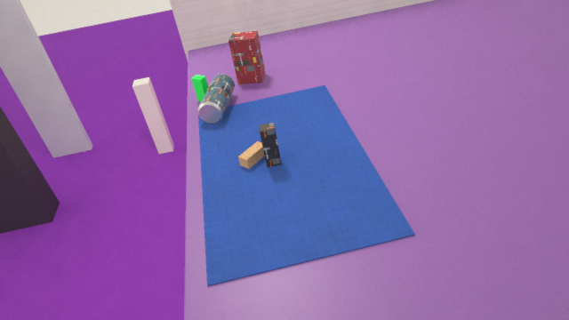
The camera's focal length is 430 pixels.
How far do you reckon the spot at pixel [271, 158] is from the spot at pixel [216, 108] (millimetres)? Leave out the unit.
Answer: 202
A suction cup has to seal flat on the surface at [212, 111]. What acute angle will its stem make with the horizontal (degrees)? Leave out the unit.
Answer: 1
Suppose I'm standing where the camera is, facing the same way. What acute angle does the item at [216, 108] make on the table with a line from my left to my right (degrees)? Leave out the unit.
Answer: 84
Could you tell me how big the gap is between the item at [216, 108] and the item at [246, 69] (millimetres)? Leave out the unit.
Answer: 47
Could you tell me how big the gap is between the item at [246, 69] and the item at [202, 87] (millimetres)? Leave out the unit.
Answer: 82
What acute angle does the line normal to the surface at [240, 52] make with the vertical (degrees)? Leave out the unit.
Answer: 90
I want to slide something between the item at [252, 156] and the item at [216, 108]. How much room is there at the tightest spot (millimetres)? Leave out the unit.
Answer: 137
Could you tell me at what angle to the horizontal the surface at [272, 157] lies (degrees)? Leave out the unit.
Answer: 90
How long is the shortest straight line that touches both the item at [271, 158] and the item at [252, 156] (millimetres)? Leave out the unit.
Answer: 10
